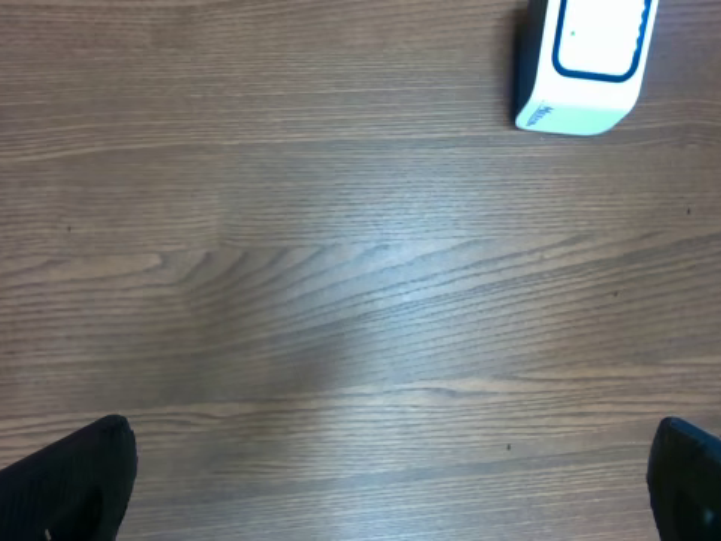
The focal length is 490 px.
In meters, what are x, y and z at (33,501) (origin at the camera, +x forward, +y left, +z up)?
(0.069, 0.045, -0.032)

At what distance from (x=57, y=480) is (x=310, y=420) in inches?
13.63

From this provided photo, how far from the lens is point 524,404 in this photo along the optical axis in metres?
0.42

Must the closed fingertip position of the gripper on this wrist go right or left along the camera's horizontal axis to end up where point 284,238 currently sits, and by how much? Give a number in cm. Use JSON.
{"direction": "left", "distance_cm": 6.7}

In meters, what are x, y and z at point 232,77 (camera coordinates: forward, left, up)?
(0.420, 0.109, 0.164)

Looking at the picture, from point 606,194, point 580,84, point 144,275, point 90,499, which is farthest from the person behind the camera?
point 606,194

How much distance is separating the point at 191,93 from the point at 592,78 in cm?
32.8

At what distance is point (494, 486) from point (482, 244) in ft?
0.69

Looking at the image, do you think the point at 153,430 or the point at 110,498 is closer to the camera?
the point at 110,498

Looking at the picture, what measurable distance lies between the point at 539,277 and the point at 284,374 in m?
0.24

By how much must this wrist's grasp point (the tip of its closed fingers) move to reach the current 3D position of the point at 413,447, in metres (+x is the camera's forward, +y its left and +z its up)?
(0.316, -0.042, -0.116)

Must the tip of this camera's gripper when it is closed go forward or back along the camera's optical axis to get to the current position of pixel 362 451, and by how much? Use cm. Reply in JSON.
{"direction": "forward", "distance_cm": 31.3}

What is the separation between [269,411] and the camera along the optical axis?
0.41 m

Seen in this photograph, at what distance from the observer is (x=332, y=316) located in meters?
0.41

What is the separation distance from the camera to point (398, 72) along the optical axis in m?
0.43

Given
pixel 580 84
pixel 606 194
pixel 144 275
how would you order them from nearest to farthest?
pixel 580 84, pixel 144 275, pixel 606 194

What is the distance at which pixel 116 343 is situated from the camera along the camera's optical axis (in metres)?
0.40

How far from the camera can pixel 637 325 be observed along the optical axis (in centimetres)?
43.2

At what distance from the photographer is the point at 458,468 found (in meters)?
0.41

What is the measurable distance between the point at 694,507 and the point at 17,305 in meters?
0.46

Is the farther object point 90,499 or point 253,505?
point 253,505

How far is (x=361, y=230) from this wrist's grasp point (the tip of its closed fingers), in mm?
332

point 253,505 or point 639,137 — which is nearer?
point 253,505

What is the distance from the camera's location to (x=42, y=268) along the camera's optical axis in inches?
15.74

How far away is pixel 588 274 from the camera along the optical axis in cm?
43.2

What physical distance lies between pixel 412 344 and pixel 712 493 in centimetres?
34.6

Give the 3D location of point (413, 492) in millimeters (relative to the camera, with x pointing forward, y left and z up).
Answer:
(409, -46, -188)
